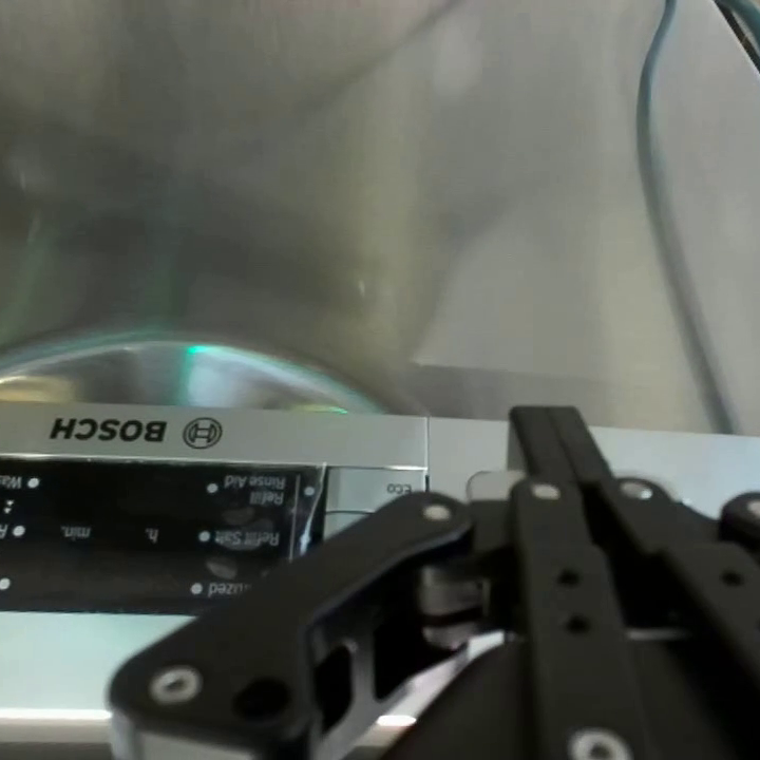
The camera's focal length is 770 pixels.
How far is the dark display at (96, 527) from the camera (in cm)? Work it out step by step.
Physical size ≈ 4.4 cm
Opposite edges: (94, 611), (98, 462)
Apparent size = √((98 − 94)² + (611 − 462)²) = 149 px
Depth = focal length × physical size ÷ apparent size = 770 × 4.4 ÷ 149 = 22.7 cm
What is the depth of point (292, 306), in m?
0.306
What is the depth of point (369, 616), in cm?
10.4
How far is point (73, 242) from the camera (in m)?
0.323
